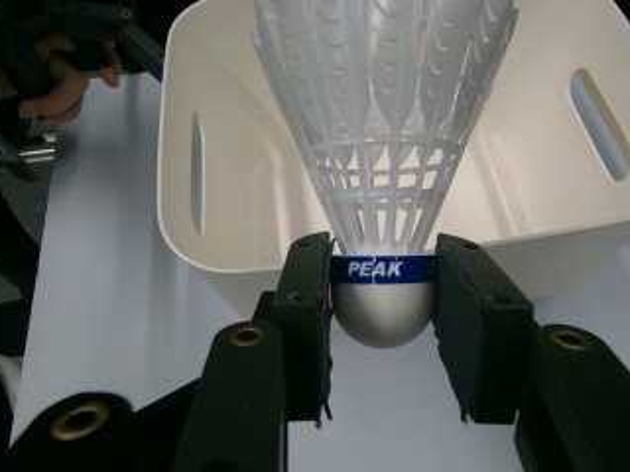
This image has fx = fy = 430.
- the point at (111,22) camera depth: 26.5 centimeters
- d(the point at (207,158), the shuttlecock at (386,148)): 21.8 centimeters
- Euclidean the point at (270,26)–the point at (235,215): 24.0 centimeters
